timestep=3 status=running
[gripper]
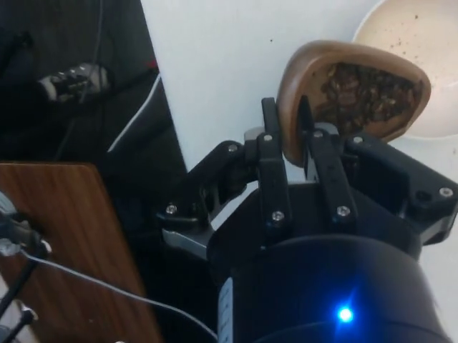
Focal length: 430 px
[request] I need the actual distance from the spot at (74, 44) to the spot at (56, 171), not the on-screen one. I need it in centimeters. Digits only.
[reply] 89.9
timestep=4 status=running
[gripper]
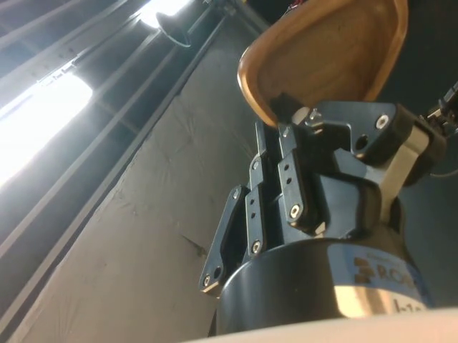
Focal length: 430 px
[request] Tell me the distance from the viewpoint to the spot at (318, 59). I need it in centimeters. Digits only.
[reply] 21.4
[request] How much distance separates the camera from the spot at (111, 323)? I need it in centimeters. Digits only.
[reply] 170.5
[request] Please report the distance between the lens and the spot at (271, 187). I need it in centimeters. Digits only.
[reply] 17.8
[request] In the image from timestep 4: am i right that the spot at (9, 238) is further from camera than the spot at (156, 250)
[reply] no
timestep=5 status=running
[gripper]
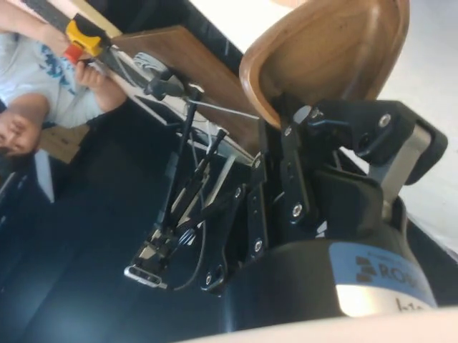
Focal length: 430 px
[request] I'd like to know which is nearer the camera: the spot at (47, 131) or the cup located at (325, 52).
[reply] cup located at (325, 52)
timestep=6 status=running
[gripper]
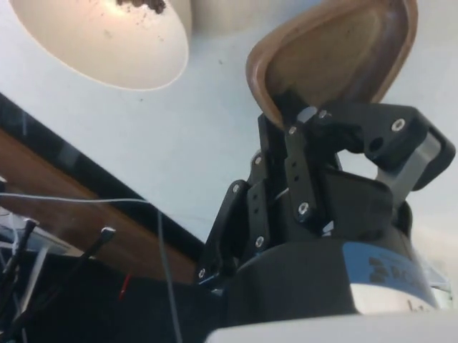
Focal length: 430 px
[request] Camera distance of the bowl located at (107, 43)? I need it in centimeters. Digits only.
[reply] 32.8
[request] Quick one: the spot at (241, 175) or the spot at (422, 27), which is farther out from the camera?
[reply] spot at (241, 175)
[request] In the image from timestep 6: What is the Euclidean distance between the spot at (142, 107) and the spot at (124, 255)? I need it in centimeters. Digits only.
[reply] 79.5
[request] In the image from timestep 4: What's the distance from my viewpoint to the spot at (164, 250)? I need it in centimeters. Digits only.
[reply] 206.7
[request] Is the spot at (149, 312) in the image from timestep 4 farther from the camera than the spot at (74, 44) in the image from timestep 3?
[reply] yes
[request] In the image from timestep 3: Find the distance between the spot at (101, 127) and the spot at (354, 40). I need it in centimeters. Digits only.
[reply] 133.5
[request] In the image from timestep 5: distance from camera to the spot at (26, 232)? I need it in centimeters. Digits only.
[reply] 318.0
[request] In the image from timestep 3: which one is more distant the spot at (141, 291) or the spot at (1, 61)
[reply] spot at (1, 61)
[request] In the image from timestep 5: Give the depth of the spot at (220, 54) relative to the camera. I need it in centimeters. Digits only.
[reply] 77.3
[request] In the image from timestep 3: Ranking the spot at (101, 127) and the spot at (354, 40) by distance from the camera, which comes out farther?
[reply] spot at (101, 127)
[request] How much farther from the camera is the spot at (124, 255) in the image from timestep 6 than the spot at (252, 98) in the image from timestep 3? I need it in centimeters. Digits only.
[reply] 71.8
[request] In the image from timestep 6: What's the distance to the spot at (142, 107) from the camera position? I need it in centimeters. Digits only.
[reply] 44.8
